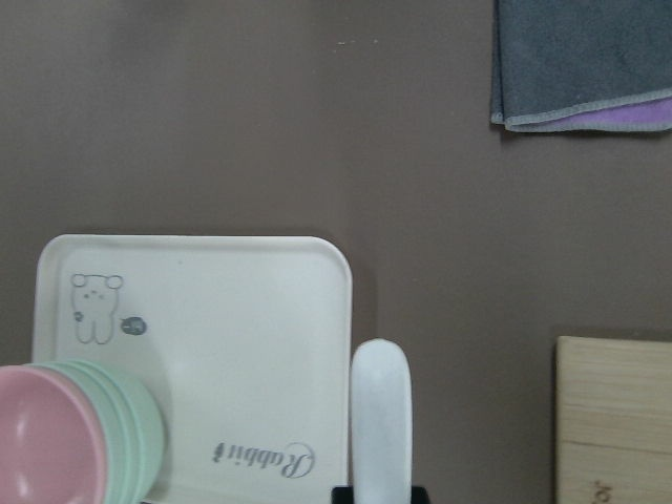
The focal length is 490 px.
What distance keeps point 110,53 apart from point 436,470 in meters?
0.461

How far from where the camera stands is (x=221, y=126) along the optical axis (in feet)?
1.362

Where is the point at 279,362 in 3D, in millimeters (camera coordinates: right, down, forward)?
(-45, 88, 381)

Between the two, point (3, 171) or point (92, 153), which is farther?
point (3, 171)

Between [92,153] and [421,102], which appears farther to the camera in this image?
[92,153]

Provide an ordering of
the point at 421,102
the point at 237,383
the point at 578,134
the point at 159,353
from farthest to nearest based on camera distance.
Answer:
1. the point at 159,353
2. the point at 237,383
3. the point at 421,102
4. the point at 578,134

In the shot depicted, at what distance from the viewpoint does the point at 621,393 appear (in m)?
0.291

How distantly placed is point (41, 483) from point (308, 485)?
0.201 metres

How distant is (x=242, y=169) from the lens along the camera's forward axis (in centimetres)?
40.5

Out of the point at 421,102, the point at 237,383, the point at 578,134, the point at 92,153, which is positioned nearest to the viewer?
the point at 578,134

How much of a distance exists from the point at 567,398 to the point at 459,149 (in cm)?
18.0

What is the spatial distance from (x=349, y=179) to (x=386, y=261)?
2.79 inches

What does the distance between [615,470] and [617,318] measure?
91 mm

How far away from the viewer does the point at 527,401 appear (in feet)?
1.058

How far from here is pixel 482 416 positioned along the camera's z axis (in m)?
0.331

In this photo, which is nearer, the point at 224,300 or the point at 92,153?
the point at 224,300

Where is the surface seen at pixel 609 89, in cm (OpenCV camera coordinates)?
(17.5, -10.4, 31.2)

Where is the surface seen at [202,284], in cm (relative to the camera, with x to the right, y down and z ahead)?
(-11.4, 2.8, 40.8)

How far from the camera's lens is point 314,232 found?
0.380 meters

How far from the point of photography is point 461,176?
34.8cm

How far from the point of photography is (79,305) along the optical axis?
0.449 meters

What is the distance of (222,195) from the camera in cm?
41.0

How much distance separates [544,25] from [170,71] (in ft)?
1.017
